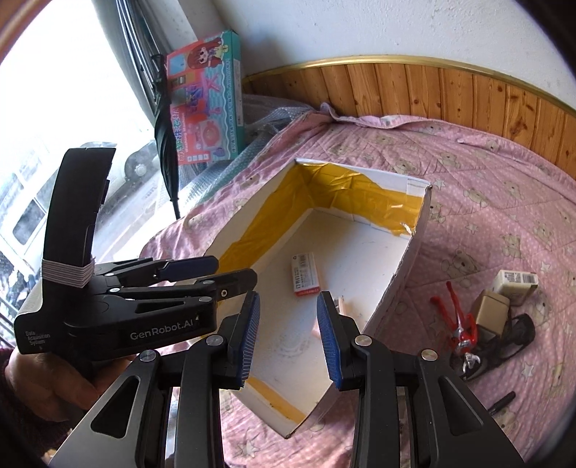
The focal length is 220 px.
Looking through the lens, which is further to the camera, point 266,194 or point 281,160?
point 281,160

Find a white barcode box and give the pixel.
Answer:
(516, 282)

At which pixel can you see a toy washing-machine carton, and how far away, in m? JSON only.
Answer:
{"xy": [206, 99], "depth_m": 0.635}

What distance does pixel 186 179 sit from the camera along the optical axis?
0.818 m

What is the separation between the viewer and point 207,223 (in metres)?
0.510

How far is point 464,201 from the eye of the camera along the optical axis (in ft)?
1.082

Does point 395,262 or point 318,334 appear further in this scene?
point 395,262

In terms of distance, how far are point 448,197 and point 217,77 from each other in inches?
29.48

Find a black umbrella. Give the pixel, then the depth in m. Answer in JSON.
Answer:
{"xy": [166, 136], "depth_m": 0.601}

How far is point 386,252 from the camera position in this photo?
0.330m

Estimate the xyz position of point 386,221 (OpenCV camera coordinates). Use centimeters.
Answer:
(16.0, -2.0, 34.0)

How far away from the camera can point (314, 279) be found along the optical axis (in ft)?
1.065

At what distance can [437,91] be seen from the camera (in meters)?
0.391

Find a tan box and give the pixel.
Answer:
(491,310)

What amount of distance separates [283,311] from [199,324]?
23.1 centimetres

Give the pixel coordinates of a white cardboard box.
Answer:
(405, 267)

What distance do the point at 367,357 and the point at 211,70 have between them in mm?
840

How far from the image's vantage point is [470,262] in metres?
0.260

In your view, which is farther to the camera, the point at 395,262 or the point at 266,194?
the point at 266,194

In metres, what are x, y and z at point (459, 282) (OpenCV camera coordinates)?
(0.251, 0.069, 0.251)

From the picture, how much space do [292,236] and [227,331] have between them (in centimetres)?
33.5

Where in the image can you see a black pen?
(501, 401)

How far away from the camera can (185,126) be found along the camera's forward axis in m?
0.695
